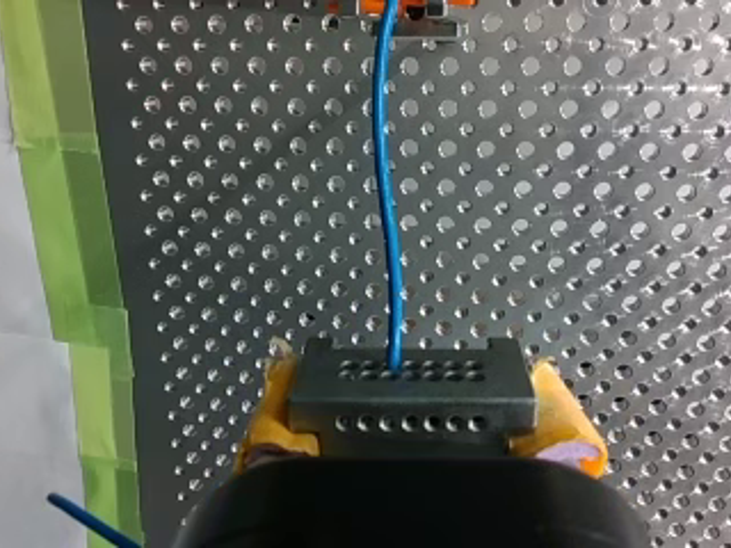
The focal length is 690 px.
(1) Can the camera see the perforated metal table right now? Write 1 for yes and 0 for no.
Solution: 1
